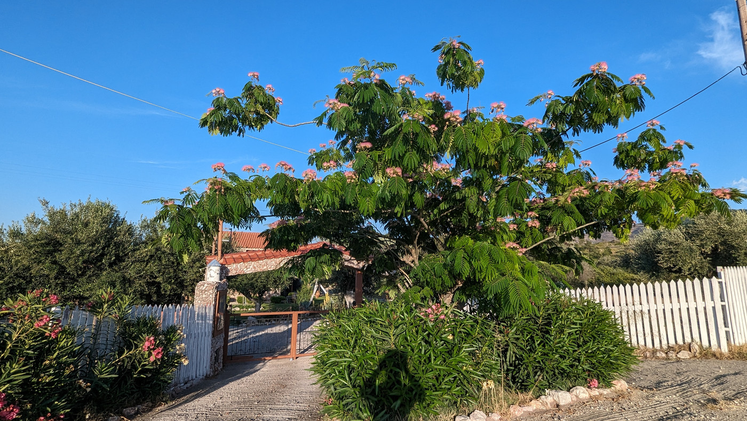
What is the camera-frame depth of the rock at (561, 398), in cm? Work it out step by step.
Edge pixels: (546, 394), (574, 395)
True span parallel to the image plane ≈ 33.0 cm
Span in pixels = √((574 − 546)² + (395 − 394)²) = 28 px
Focal length ≈ 410 px
Depth = focal length × true span / span in pixels = 410 × 33.0 / 28 = 483.2 cm
